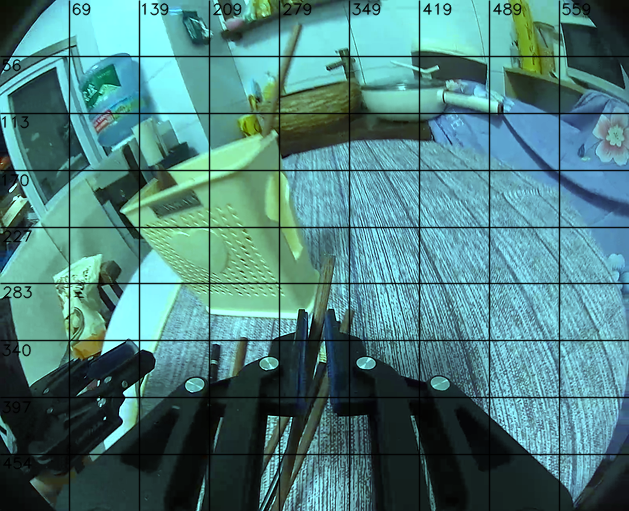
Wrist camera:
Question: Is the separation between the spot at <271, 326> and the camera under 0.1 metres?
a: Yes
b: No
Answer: b

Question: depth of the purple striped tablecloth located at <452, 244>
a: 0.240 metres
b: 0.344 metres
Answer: a

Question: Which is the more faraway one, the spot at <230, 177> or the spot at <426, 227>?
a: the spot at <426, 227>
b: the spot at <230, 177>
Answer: a

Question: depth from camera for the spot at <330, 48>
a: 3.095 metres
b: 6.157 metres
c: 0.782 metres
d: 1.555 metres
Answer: c

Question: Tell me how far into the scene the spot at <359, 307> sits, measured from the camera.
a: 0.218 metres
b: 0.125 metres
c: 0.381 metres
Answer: a

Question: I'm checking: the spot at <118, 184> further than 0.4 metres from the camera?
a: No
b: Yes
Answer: b

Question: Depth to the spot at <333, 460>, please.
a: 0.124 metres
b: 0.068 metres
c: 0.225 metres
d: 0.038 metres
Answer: a

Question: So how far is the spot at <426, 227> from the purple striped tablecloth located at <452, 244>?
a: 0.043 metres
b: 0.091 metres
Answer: a

